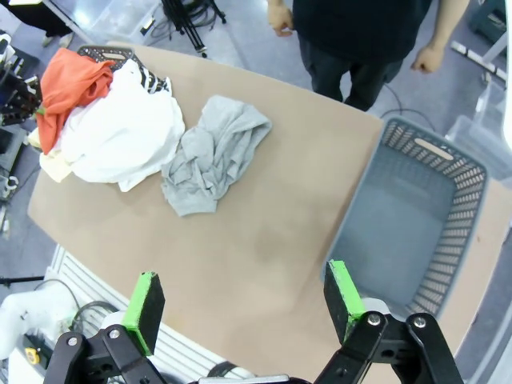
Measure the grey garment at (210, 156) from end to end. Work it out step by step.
Real size ≈ 26.3 cm
Opposite edges: (174, 208), (248, 105)
Size in pixels = √((248 - 174)² + (208 - 105)²) = 127 px
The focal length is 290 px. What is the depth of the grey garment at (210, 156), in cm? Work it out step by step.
Distance from the camera = focal length · real size / size in pixels = 290 · 26.3 / 127 = 60.1 cm
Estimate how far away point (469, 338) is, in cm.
118.7
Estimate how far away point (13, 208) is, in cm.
180.5
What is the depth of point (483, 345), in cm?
115.7
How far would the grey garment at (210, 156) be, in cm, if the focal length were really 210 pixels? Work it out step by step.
Distance from the camera = focal length · real size / size in pixels = 210 · 26.3 / 127 = 43.5 cm
